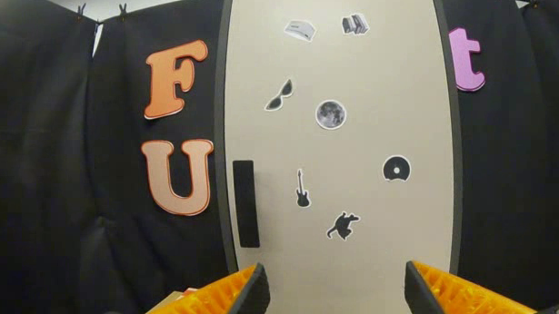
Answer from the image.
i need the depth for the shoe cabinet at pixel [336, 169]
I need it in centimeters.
about 40.4 cm
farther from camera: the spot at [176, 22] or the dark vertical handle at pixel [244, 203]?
the spot at [176, 22]
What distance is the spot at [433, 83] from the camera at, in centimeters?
about 38.2 cm
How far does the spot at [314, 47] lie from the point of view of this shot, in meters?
about 0.407 m
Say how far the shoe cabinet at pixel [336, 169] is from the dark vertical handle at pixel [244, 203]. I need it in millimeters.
about 137 mm
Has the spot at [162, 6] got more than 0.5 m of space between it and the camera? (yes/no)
yes
